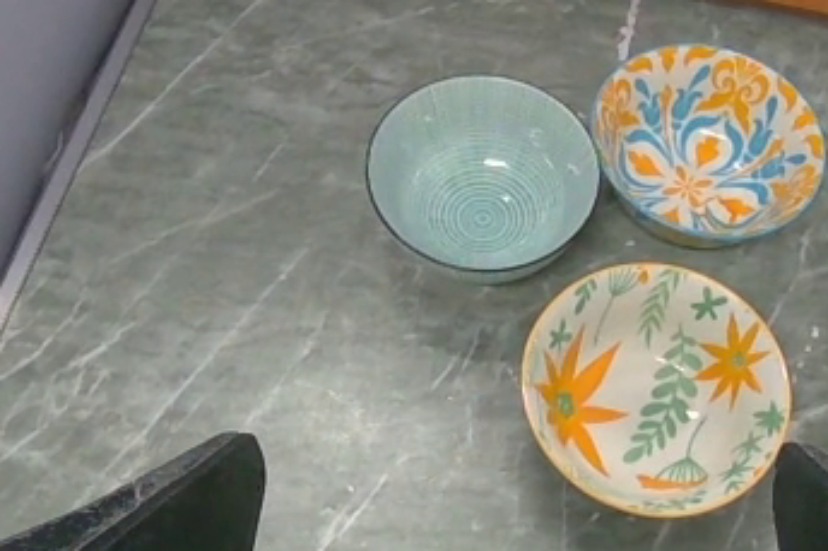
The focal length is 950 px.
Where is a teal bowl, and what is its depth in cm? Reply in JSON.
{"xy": [485, 176], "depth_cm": 48.4}
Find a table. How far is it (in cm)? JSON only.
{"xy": [311, 549], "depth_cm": 42.7}
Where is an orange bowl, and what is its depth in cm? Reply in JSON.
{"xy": [711, 145], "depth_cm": 52.5}
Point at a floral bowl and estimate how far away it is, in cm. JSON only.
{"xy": [658, 386], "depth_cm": 46.3}
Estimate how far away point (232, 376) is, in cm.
45.8
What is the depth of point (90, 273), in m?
0.475
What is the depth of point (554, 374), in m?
0.441
